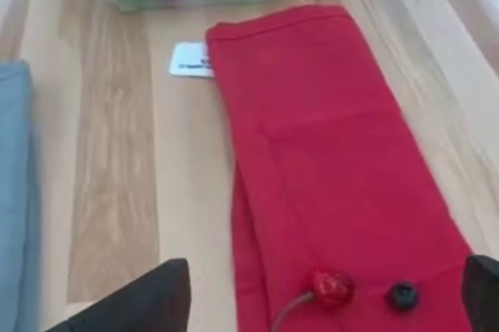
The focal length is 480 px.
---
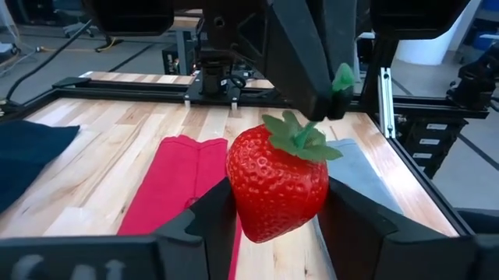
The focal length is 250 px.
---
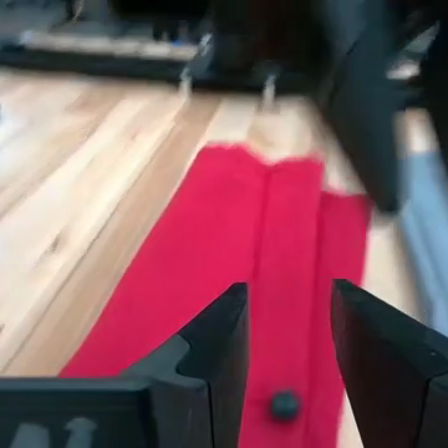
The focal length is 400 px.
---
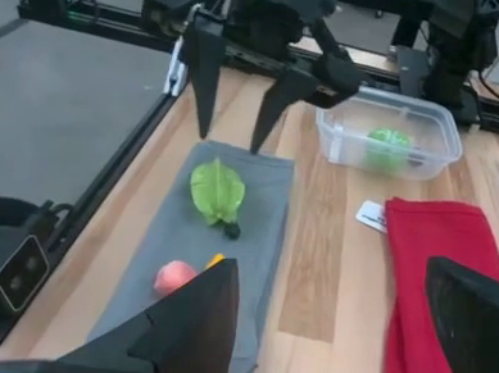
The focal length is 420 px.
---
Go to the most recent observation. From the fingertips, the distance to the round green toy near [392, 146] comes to 15 inches.
